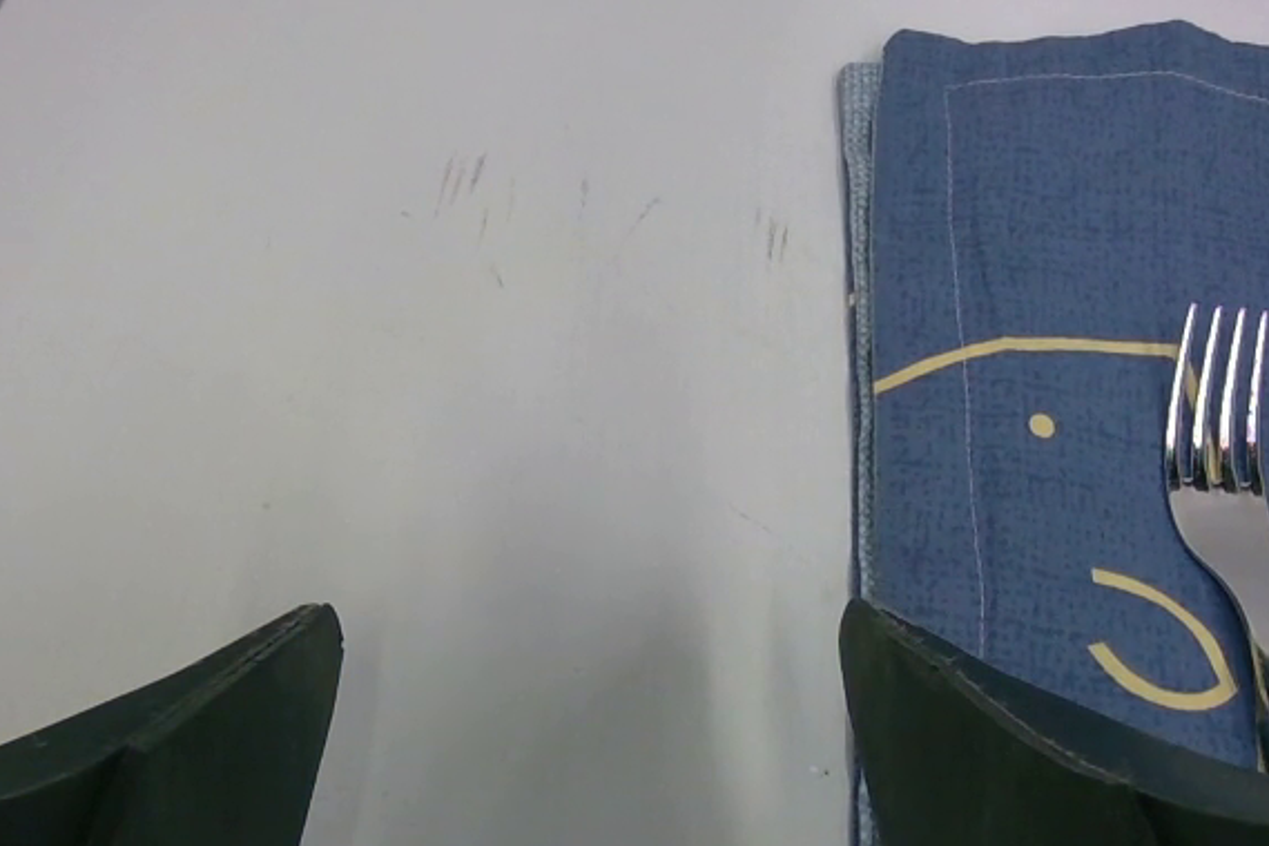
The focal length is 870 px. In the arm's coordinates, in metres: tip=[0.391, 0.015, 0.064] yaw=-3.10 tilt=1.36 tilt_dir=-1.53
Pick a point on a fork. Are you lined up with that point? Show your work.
Fork: pixel (1221, 414)
Where the gripper would land if lowered straight down: (582, 703)
Error right in the picture: about 0.163 m
Error up in the picture: about 0.075 m
Picture right, in the arm's axes = (cos(yaw), sin(yaw)) = (cos(-3.10), sin(-3.10)) = (-0.999, -0.042)
Picture up, in the arm's axes = (-sin(yaw), cos(yaw)) = (0.042, -0.999)
Move = error right * picture right + error up * picture up = 0.163 * (-0.999, -0.042) + 0.075 * (0.042, -0.999) = (-0.160, -0.082) m
Goal = tip + move = (0.391, 0.015) + (-0.160, -0.082) = (0.231, -0.067) m
Length of the move = sqrt((-0.160)^2 + (-0.082)^2) = 0.180 m
Lined up (within 0.02 m)? 0.180 >= 0.02, so no
